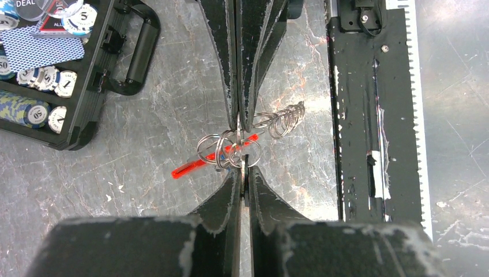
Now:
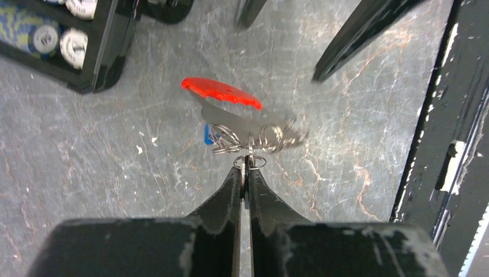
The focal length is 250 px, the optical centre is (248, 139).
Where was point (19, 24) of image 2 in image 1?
[19, 105]
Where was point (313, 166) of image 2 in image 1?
hidden
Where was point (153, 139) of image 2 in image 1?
[120, 186]
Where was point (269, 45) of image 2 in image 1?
[204, 100]
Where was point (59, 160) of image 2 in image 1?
[40, 218]
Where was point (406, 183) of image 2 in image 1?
[343, 195]
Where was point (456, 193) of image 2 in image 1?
[388, 197]
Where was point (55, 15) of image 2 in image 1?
[45, 98]
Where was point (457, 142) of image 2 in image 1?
[372, 152]
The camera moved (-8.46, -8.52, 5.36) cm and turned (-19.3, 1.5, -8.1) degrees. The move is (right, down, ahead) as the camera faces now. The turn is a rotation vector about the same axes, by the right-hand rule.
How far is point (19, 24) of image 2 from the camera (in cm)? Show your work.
Same point in image 1: (19, 105)
Lens distortion: small
With the camera's turn undone = (19, 105) rotated by (19.3, -1.5, 8.1) degrees = (-12, -31)
Shift in y = -31 - 24 = -55 px
Pixels from centre = -31 - 139 = -170 px
Depth = (focal length * move down - pixels from centre * move ahead) / shift = (250 * (-8.52) - (-170) * 5.36) / (-55) = (-2130 - (-911.2)) / (-55) = -1218.8 / (-55) = 22.2 cm
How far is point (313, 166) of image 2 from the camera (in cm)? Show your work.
Same point in image 1: hidden, so can't triangulate
Depth: about 32.8 cm
